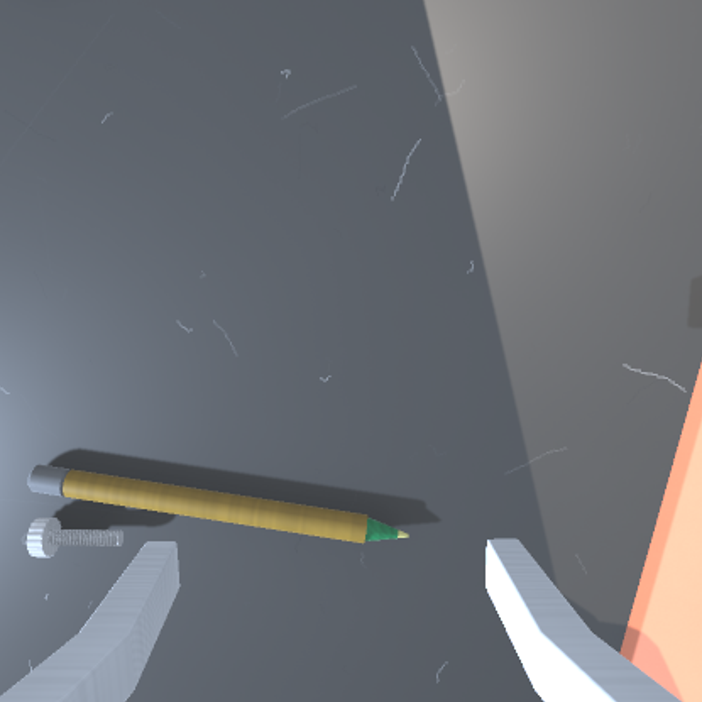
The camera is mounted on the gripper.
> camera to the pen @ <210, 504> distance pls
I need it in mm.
169 mm.
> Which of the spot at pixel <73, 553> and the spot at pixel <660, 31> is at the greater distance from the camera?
The spot at pixel <73, 553>.
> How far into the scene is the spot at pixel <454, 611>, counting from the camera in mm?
182 mm.
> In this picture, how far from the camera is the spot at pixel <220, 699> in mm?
190 mm.
